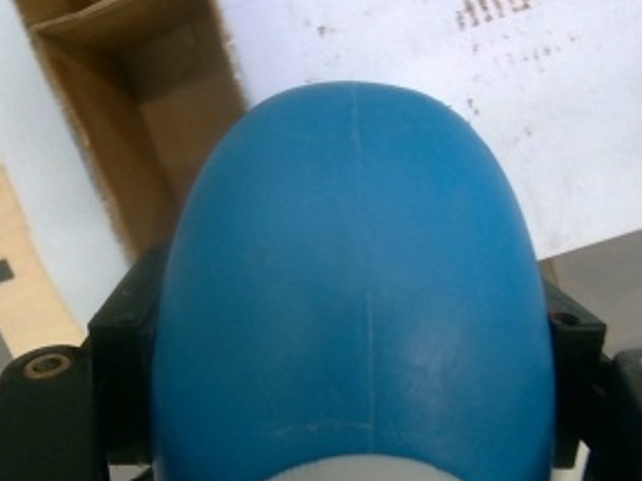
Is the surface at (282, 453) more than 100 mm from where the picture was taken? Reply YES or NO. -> NO.
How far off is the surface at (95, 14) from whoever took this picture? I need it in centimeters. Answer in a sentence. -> The camera sees the surface at (95, 14) at a depth of 24.9 cm.
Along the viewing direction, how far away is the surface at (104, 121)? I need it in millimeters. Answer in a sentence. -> The distance from the camera to the surface at (104, 121) is 303 mm.
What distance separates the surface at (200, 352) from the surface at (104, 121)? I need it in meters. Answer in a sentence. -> The vector from the surface at (200, 352) to the surface at (104, 121) has a length of 0.283 m.
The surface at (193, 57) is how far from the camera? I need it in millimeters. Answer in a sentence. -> The surface at (193, 57) lies at roughly 399 mm from the camera.
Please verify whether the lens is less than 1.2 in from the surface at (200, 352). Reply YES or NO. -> NO.
